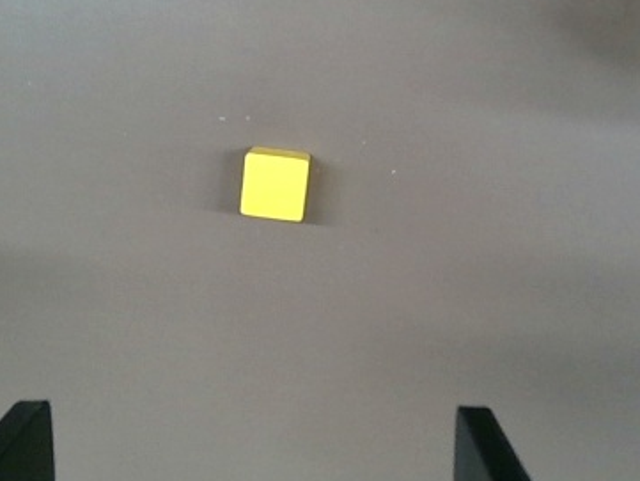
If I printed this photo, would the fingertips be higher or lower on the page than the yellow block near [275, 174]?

lower

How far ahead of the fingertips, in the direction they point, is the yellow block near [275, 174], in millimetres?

379 millimetres

